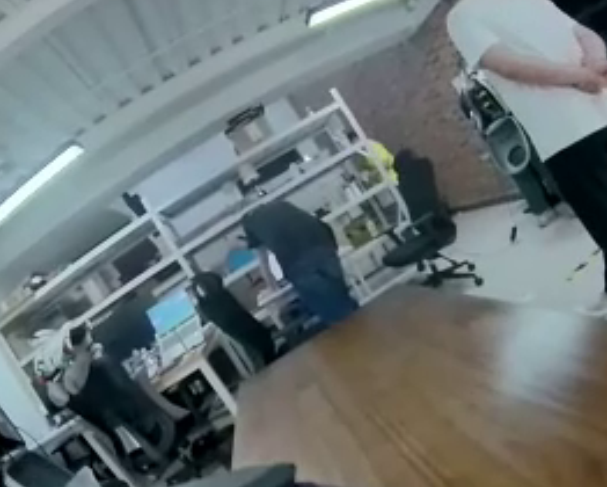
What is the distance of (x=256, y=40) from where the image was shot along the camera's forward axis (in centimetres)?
323.1

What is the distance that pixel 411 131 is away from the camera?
206.71 inches

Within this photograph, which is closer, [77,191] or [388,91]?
[77,191]

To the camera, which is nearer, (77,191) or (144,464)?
(144,464)

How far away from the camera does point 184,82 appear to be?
10.180ft

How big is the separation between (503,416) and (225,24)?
3399mm

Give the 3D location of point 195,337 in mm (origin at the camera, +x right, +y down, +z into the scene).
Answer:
(-685, 587, 2101)

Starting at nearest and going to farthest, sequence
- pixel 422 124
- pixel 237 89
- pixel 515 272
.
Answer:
pixel 515 272, pixel 237 89, pixel 422 124

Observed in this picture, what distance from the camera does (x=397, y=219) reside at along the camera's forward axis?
3496mm

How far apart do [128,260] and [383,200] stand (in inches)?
114.52

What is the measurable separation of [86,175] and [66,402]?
2525 mm

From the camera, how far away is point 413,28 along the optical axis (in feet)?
13.255

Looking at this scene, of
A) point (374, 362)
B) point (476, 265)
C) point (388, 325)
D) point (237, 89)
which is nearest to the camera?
point (374, 362)

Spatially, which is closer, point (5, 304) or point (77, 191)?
point (5, 304)

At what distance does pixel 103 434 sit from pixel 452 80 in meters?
4.889

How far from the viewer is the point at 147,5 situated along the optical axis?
2106 millimetres

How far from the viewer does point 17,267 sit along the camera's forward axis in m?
3.402

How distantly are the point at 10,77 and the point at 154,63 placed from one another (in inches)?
47.55

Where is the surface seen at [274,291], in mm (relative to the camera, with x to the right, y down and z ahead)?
(-211, 343, 2515)

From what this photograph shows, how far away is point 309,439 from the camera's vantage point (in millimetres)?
539

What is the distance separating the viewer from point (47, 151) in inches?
110.68

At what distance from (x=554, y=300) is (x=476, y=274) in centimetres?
93.4

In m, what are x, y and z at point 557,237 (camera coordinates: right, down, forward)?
(1.967, -0.088, 2.411)
